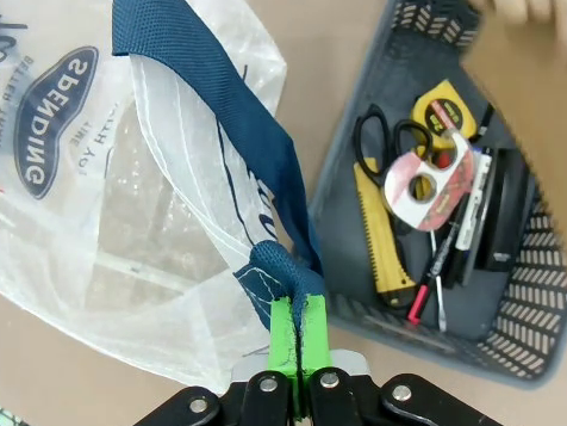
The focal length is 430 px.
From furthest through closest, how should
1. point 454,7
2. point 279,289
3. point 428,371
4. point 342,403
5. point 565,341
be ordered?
point 428,371 → point 454,7 → point 565,341 → point 279,289 → point 342,403

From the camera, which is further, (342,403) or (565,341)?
(565,341)

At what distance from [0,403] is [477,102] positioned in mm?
647

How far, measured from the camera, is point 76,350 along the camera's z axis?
41.1 centimetres

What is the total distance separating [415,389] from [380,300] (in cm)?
31.5

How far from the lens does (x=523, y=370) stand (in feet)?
1.024

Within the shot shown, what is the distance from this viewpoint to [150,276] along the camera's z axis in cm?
41.3

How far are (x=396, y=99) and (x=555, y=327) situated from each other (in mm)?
262

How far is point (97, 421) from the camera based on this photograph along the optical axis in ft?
1.326

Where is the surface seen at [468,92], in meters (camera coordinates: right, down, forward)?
(0.193, -0.127, 0.414)

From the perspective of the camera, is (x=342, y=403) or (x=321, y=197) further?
(x=321, y=197)

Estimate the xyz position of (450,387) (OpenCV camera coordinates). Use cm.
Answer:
(16.9, 17.5, 39.1)

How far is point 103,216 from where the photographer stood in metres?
0.417

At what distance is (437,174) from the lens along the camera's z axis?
1.335 ft

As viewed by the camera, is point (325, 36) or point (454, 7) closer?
point (454, 7)

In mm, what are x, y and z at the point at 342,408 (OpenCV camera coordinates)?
(13, 45, 91)

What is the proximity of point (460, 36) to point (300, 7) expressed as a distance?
0.170m

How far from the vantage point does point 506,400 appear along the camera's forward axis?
386 mm

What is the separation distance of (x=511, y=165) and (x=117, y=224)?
406mm

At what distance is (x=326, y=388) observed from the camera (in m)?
0.099

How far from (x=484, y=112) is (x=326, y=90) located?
167mm

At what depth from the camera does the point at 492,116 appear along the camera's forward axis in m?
0.411

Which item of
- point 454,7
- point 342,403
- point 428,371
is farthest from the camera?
point 428,371
